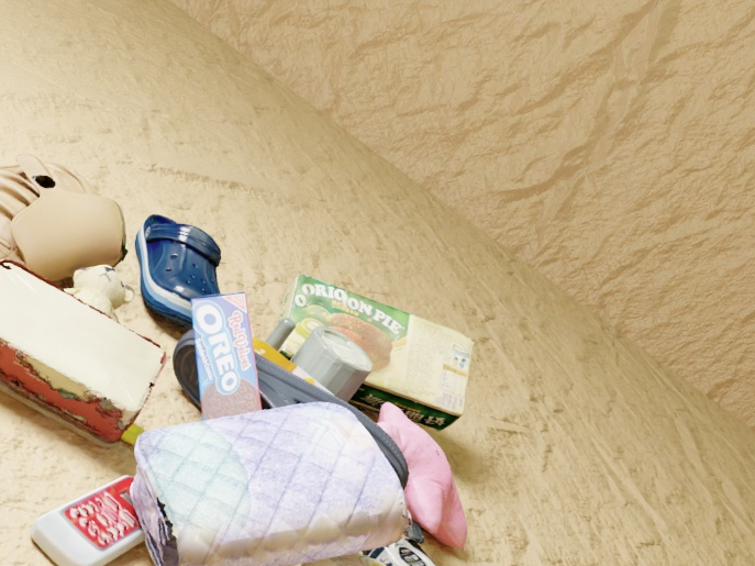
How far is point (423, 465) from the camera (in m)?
1.069
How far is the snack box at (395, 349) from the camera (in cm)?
122.4
